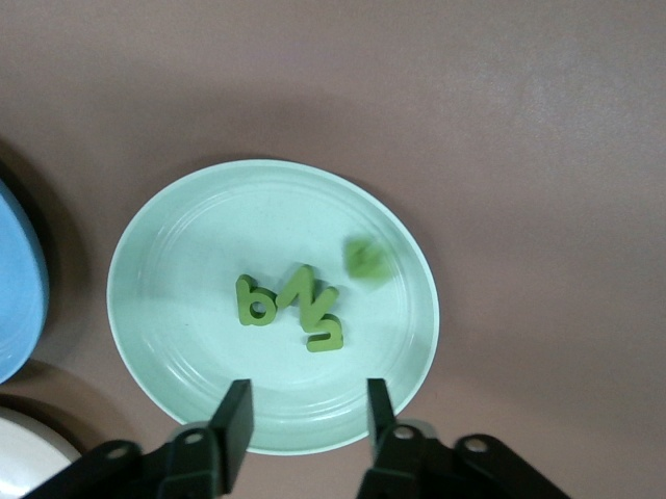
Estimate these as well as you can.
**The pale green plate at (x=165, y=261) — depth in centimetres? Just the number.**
24.4

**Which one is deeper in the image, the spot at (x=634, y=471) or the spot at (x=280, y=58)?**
spot at (x=634, y=471)

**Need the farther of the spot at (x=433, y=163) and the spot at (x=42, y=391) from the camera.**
spot at (x=42, y=391)

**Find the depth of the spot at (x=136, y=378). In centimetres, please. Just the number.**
25.4

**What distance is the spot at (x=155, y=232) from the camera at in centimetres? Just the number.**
23.1

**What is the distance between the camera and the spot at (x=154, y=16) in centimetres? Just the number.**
21.1

